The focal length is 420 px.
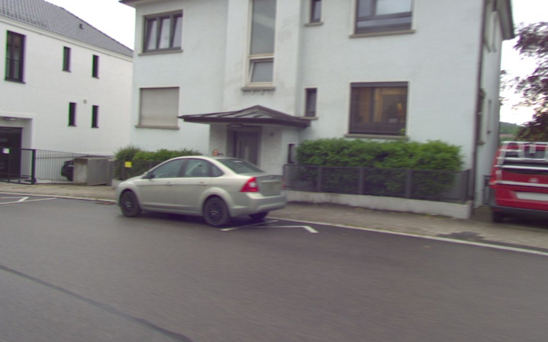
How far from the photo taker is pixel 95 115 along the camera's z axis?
25.8 meters

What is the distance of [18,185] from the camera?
18.4m

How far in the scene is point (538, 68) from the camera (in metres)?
18.4

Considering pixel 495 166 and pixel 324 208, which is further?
pixel 324 208

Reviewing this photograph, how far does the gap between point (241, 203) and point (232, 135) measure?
589cm

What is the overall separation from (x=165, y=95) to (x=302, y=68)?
21.0 ft

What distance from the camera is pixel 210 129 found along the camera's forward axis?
14395 mm

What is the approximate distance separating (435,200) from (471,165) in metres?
1.33

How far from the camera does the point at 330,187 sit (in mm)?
12369

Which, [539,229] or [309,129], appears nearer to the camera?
[539,229]

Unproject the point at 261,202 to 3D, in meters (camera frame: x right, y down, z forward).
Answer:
(-0.25, 0.62, 8.60)

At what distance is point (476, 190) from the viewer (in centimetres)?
1117

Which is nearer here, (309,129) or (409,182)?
(409,182)

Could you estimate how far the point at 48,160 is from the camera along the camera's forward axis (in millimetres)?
22575

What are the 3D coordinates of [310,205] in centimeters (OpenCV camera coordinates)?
(107, 98, 1246)

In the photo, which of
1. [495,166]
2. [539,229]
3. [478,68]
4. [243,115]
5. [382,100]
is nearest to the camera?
[539,229]

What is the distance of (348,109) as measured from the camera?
12849 mm

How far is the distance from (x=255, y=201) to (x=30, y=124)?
58.7 ft

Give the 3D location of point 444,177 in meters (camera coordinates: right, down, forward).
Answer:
(4.28, 0.17, 10.49)

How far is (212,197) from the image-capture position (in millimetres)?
9059

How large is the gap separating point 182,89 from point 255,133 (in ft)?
14.6

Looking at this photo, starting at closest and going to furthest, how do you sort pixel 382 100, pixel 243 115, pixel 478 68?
pixel 478 68 < pixel 382 100 < pixel 243 115

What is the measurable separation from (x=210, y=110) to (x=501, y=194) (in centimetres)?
1012
